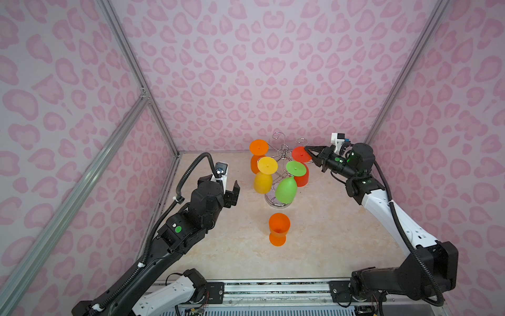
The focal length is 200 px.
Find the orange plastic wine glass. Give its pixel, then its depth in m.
(279, 225), 0.757 m
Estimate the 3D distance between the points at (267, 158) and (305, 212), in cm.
39.9
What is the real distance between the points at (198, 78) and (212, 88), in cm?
7.6
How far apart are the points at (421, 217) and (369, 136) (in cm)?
51.6
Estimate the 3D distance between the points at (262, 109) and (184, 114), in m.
0.42
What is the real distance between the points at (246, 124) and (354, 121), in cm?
60.8
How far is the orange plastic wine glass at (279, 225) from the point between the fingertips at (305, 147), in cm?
31.2
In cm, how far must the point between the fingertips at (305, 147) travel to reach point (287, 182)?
14.4
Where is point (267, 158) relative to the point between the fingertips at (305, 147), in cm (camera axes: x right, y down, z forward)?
-14.1, 4.1, -0.6
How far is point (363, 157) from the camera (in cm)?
55.8
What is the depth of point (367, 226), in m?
0.92
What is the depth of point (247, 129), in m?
1.14
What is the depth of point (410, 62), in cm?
83.5
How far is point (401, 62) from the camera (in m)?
0.87
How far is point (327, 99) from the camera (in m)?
1.01
